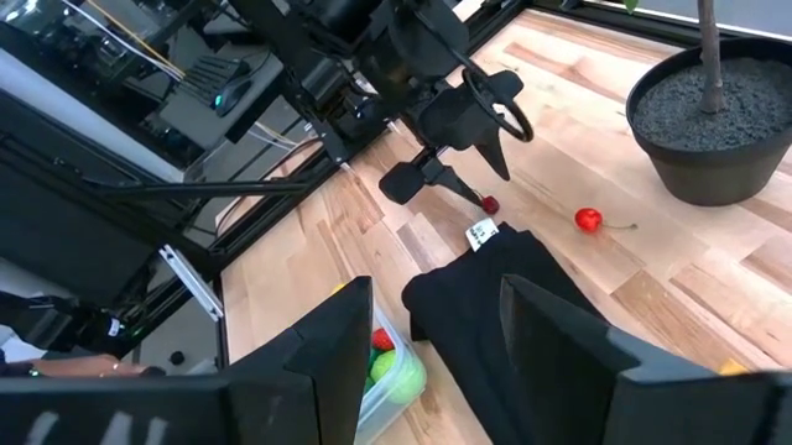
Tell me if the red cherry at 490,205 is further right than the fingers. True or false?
True.

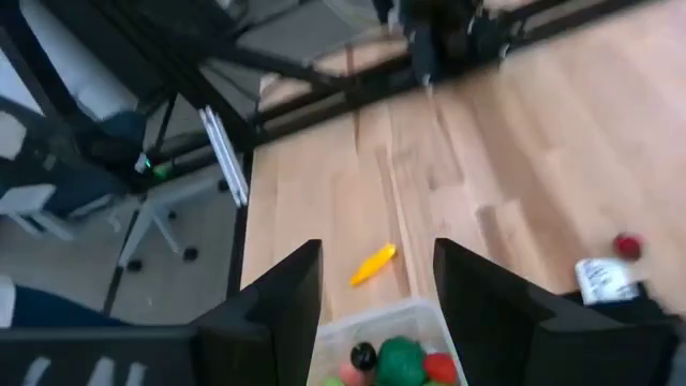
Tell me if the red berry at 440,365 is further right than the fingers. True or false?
True.

